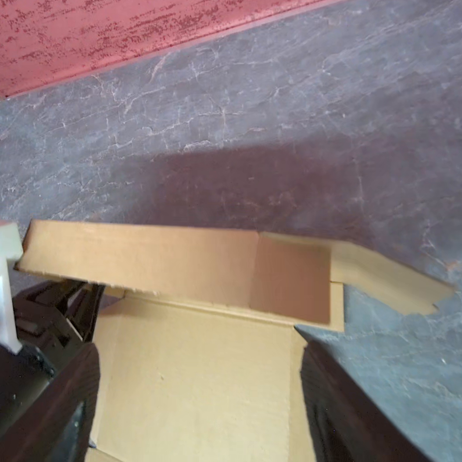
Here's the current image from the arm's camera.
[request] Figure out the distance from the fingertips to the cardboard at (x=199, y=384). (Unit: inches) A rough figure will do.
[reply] 9
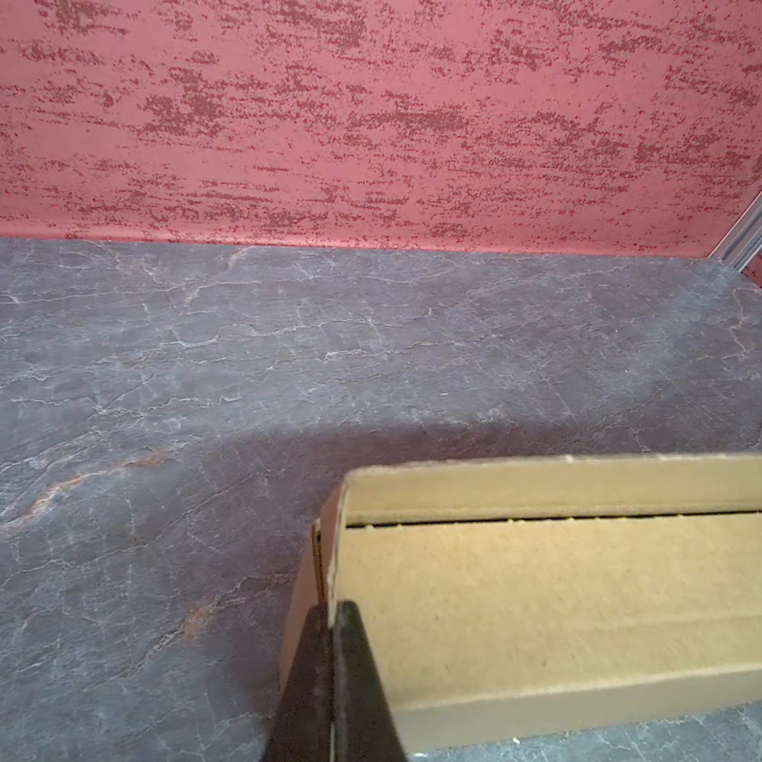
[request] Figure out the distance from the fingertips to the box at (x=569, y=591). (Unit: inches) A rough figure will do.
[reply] 3
